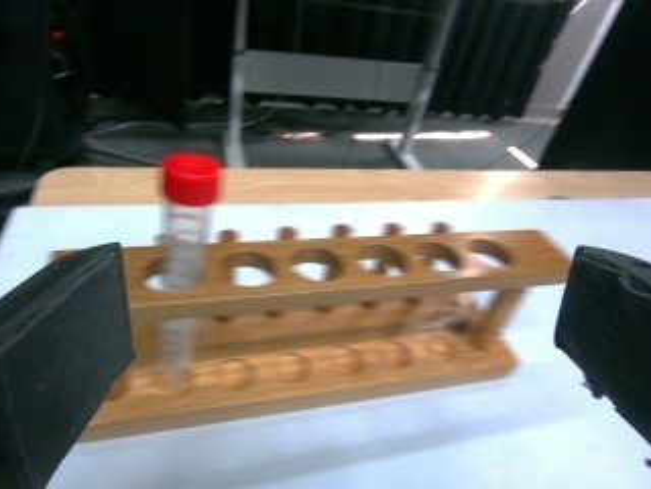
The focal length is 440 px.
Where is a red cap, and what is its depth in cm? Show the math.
Location: (192, 168)
Edge pixels: (163, 179), (218, 179)
Apparent size = 218 - 163 = 55 px
Real size: about 1.8 cm
Distance from the camera = focal length * real size / apparent size = 440 * 1.8 / 55 = 14.4 cm
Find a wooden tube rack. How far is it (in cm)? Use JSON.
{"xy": [371, 331], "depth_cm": 26.2}
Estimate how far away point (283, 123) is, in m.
2.044
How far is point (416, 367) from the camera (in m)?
0.246
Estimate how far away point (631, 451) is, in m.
0.239
